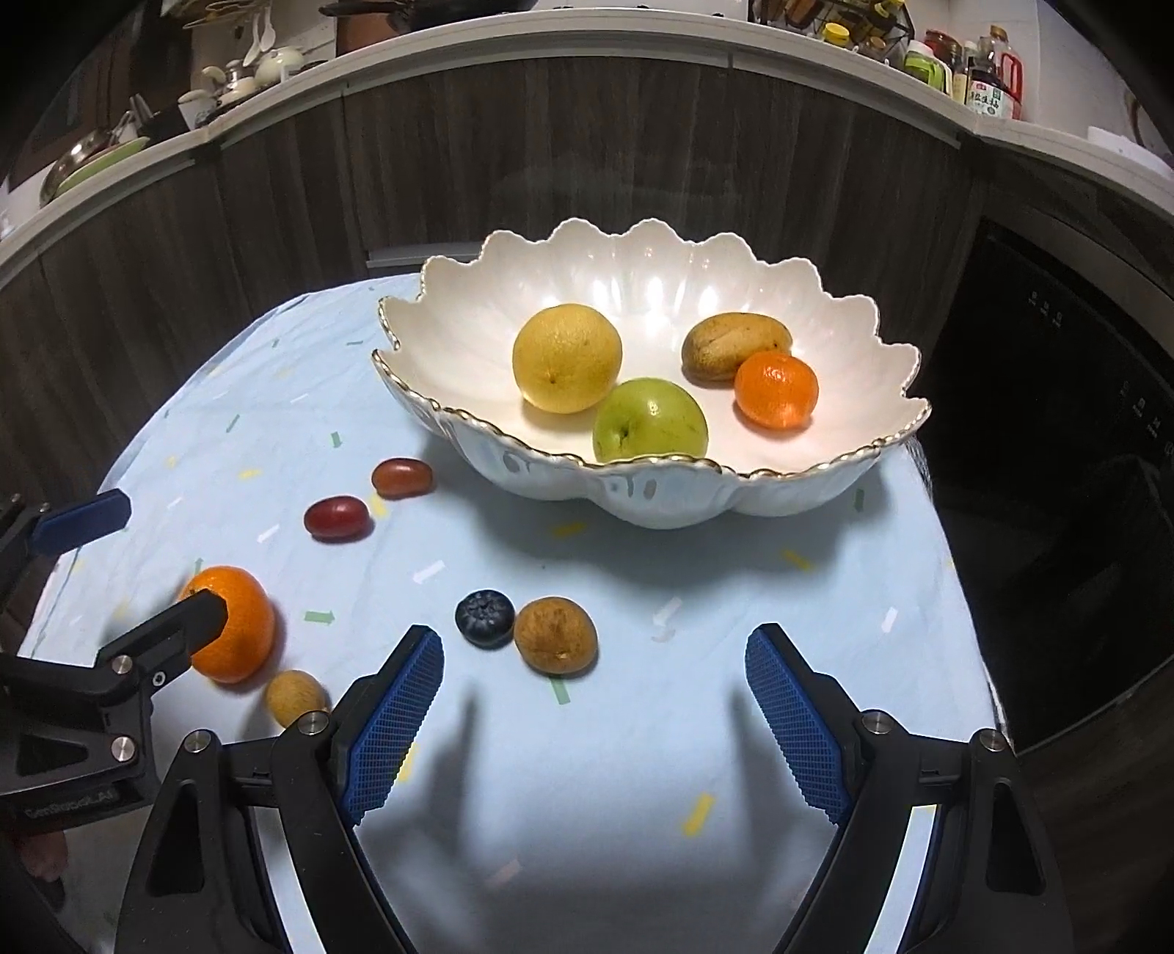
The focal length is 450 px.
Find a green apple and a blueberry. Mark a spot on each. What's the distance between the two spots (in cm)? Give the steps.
Green apple: at (646, 415), depth: about 17.0 cm
Blueberry: at (486, 610), depth: about 15.5 cm
Offset in the image plane: about 9.2 cm
Depth offset = 17.0 - 15.5 = 1.5 cm
Distance = sqrt(offset in the image plane^2 + depth offset^2) = sqrt(9.2^2 + 1.5^2) = 9.3 cm
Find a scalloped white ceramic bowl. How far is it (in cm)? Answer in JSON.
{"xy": [446, 362], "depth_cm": 22.8}
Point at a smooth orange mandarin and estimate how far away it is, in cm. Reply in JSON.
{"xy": [776, 389], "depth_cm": 21.1}
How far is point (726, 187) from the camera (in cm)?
49.8
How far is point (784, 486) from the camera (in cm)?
13.4
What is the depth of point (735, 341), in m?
0.240
